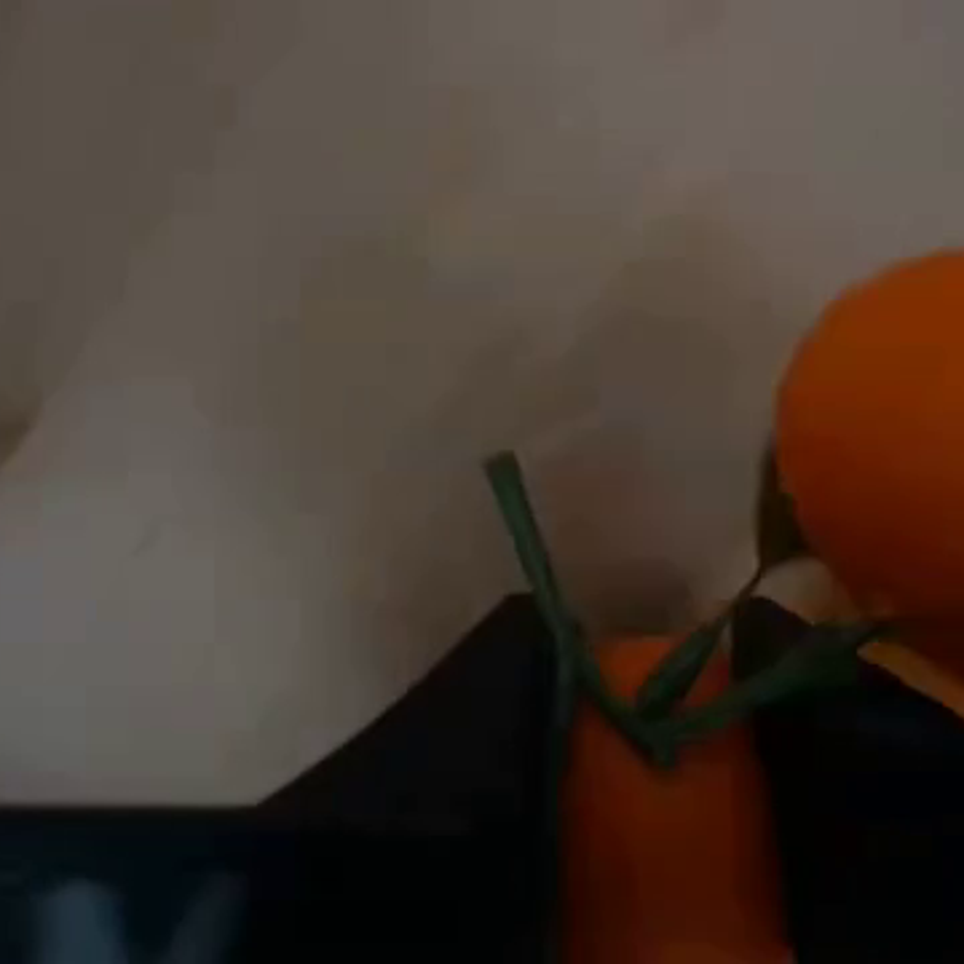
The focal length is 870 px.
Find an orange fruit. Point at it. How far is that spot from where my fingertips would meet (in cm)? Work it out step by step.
Where the fingertips would meet: at (643, 641), depth: about 11.0 cm
Orange fruit: at (673, 898), depth: about 8.1 cm
Ahead = object depth - fingertip depth = 8.1 - 11.0 = -2.9 cm
Right of the fingertips: about 0.0 cm
Down from the fingertips: about 1.9 cm
Total distance = sqrt(ahead^2 + right^2 + down^2) = sqrt((-2.9)^2 + 0.0^2 + 1.9^2) = 3.5 cm
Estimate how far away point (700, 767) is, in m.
0.087
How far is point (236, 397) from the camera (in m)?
0.116
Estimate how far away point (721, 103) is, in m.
0.117
